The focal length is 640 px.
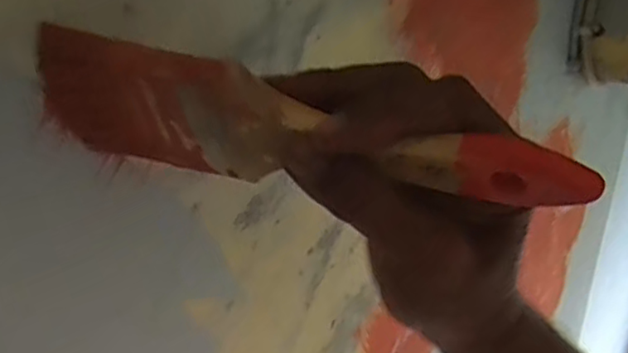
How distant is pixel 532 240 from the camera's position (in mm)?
690

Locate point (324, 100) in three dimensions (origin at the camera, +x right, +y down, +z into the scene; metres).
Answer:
(0.004, -0.028, 0.238)

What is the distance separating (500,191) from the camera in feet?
0.74

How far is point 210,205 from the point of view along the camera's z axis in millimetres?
342

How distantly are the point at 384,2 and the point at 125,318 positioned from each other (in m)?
0.23

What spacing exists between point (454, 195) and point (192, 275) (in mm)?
175

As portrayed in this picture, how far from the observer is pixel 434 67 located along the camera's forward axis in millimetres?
440

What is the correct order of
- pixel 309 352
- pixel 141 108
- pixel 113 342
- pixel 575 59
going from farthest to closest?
pixel 575 59, pixel 309 352, pixel 113 342, pixel 141 108

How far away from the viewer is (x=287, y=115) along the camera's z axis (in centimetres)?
23.5

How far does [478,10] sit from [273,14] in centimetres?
19.0

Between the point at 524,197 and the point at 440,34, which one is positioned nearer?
the point at 524,197

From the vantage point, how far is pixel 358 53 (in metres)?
0.38

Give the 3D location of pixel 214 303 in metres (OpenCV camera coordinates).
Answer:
(-0.058, 0.074, 0.373)

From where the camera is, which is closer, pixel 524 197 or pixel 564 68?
pixel 524 197

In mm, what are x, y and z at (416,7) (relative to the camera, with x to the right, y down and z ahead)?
(66, -109, 413)

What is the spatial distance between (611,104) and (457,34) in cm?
31.5

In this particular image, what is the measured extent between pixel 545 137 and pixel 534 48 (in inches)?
3.59

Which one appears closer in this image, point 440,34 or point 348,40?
point 348,40

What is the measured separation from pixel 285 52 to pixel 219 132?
102 mm

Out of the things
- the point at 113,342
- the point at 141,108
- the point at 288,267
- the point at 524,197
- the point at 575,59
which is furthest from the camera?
the point at 575,59

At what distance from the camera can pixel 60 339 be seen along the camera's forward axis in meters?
0.33

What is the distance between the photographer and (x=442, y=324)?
0.27m

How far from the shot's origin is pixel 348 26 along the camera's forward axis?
0.37m
